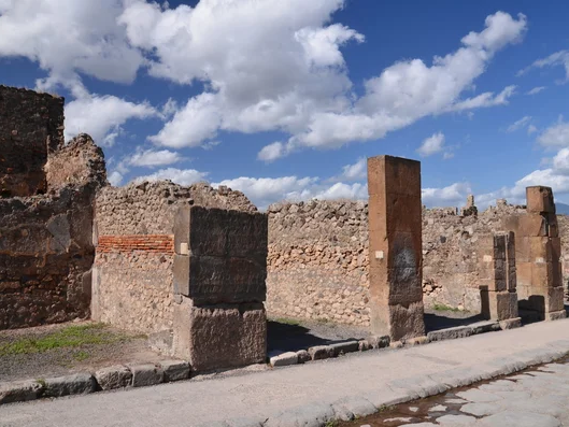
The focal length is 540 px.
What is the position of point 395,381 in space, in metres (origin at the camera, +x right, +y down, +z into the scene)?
(1.30, 1.98, 6.30)

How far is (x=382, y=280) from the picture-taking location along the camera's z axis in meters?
8.84

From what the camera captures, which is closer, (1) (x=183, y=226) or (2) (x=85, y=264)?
(1) (x=183, y=226)

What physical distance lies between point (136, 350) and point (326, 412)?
384 cm

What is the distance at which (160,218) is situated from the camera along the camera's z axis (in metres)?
9.55

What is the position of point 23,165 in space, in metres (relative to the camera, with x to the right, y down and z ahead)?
(-7.41, -1.37, 15.23)

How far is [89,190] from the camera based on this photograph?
11.7m

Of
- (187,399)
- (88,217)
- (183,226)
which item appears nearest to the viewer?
(187,399)

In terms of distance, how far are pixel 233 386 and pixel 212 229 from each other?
1913mm

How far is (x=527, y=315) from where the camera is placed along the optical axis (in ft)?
41.0

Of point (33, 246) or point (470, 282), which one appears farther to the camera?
point (470, 282)

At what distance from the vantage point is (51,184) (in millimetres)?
14934

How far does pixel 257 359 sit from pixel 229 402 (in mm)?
1656

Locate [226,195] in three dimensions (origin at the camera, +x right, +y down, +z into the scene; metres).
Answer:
(-1.24, -0.39, 11.50)

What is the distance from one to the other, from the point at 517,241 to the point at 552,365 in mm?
6056

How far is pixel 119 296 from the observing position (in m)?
10.6

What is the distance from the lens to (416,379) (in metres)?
6.39

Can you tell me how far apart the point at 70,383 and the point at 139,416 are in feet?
3.88

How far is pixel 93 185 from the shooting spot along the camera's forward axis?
11779mm

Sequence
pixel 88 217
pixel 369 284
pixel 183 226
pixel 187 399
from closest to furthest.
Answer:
pixel 187 399 → pixel 183 226 → pixel 369 284 → pixel 88 217

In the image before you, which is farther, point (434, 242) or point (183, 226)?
point (434, 242)

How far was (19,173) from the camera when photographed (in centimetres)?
1520

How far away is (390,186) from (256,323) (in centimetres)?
344
